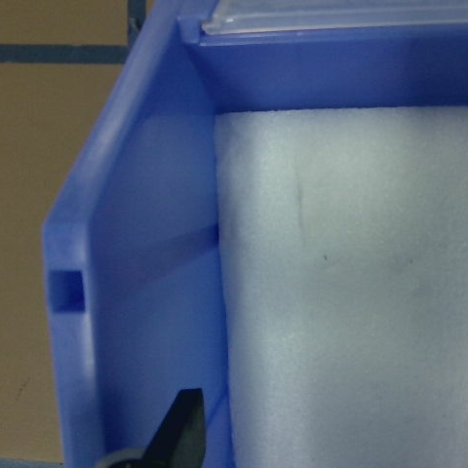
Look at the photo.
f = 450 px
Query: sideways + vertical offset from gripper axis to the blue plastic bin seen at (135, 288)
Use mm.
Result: 65mm left; 43mm up.
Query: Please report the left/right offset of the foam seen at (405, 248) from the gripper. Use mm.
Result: 36mm right.
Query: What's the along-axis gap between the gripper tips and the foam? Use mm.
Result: Approx. 60mm.
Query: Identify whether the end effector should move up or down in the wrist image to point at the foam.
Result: Up.
